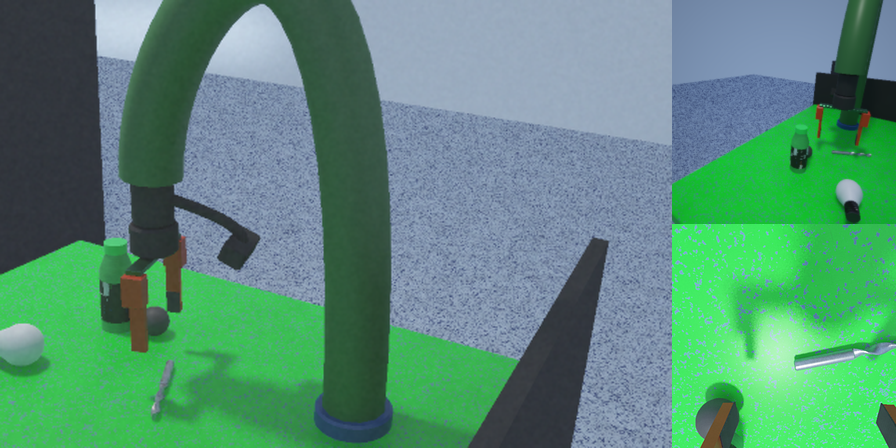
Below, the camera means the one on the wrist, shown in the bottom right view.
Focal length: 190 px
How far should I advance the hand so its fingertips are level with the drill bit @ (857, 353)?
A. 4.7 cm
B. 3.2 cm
A.
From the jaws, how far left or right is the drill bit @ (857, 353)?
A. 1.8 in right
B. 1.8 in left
A.
